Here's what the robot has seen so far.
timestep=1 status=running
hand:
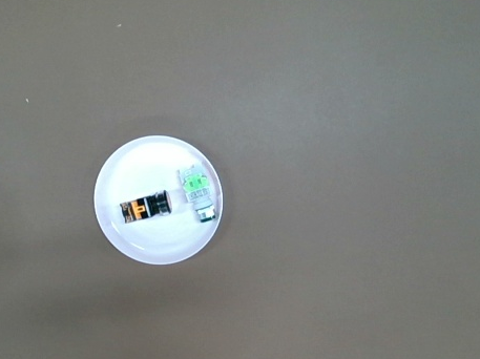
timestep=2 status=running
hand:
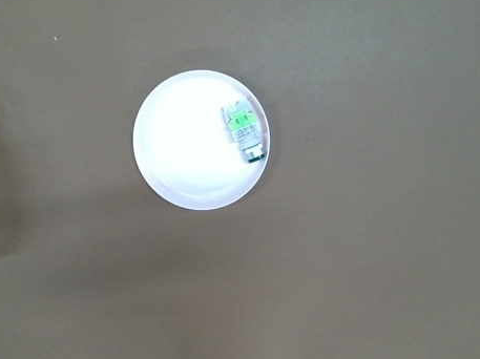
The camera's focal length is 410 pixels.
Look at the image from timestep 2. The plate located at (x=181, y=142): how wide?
Roughly 18.3 cm
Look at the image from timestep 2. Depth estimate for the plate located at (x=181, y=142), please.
Roughly 55.8 cm
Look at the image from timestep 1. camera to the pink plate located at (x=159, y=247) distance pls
Roughly 60.6 cm
